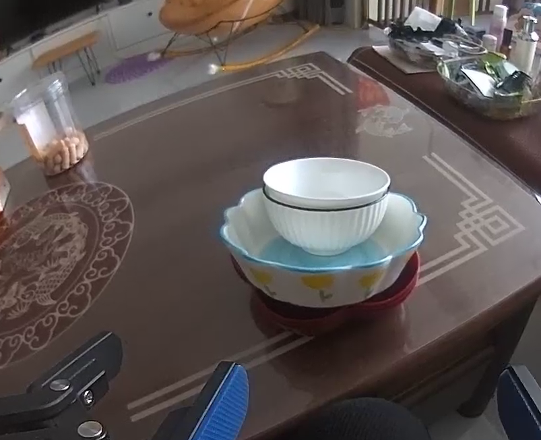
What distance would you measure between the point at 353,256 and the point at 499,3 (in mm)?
3341

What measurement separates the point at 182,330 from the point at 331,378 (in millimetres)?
158

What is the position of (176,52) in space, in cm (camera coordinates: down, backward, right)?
(-100.1, -233.8, -60.3)

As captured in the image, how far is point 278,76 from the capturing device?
82.1cm

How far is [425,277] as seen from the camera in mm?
401

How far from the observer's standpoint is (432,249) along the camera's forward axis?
425 mm

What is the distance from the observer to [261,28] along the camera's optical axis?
2.638 meters

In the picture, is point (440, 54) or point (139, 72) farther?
point (139, 72)

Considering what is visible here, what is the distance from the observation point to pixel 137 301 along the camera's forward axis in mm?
444

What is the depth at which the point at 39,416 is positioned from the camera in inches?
3.94

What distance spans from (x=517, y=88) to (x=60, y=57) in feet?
8.622

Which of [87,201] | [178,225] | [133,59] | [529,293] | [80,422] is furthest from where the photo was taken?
[133,59]

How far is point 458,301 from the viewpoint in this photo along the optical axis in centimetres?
37.0

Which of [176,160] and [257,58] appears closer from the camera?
[176,160]

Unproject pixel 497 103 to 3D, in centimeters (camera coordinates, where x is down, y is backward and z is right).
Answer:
(-23.1, -67.8, 41.3)

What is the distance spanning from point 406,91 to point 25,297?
0.837 meters

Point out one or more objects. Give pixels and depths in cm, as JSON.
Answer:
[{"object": "white ribbed bowl", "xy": [327, 204], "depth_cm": 32.4}, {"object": "brown table", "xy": [172, 285], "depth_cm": 45.2}]

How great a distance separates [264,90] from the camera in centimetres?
77.9
